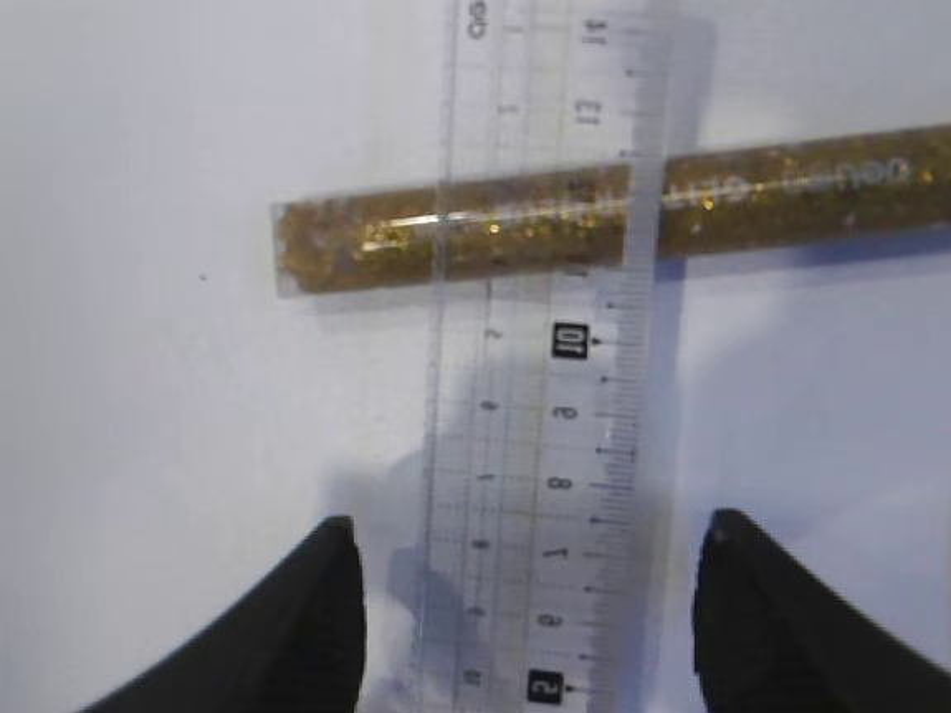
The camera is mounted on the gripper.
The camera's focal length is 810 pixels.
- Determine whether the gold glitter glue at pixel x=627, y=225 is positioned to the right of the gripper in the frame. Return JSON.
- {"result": true}
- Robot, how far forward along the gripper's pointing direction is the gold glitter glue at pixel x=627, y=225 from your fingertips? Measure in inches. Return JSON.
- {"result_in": 0.3}
